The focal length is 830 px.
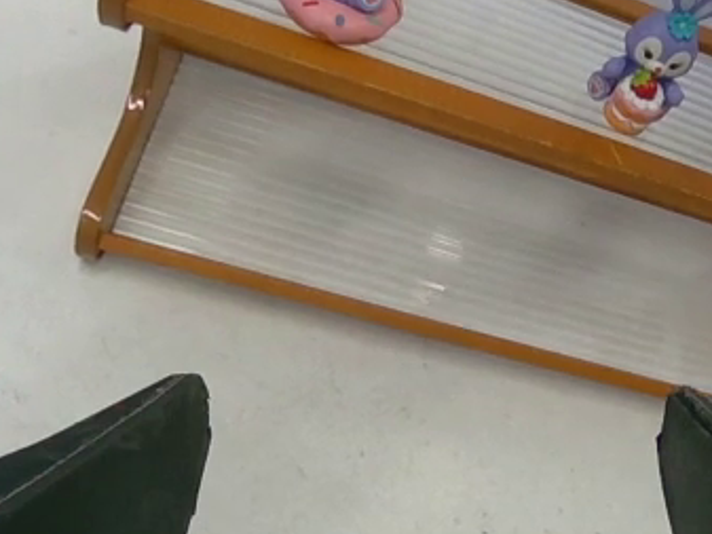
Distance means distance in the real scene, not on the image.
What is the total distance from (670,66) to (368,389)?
9.55 inches

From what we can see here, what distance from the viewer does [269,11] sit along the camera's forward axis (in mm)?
407

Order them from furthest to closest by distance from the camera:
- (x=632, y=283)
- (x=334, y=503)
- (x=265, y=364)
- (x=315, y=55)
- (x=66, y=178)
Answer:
(x=632, y=283), (x=66, y=178), (x=265, y=364), (x=334, y=503), (x=315, y=55)

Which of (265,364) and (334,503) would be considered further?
(265,364)

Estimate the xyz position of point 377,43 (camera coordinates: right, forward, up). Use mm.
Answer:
(11, 412, 109)

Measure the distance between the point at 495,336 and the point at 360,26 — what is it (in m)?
0.222

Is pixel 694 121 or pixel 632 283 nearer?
pixel 694 121

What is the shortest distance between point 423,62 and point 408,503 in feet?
0.773

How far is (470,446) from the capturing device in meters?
0.482

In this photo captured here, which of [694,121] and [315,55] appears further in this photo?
[694,121]

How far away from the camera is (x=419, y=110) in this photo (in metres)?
0.401

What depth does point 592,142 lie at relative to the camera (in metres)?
0.412

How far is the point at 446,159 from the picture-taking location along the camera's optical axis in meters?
0.594

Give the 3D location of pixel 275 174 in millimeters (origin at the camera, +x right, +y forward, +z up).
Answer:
(-50, 549, 59)

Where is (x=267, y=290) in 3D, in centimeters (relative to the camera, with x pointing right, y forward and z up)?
(-4.9, 48.2, -1.4)

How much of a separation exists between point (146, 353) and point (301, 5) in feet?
0.669

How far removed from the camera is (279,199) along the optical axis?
0.539 meters

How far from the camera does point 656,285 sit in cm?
58.2

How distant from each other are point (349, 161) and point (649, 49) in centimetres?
22.7

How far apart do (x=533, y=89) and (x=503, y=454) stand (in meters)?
0.211

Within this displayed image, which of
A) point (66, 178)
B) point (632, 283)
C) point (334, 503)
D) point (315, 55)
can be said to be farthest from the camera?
point (632, 283)

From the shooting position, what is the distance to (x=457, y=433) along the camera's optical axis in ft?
1.588

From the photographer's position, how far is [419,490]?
46.0 centimetres
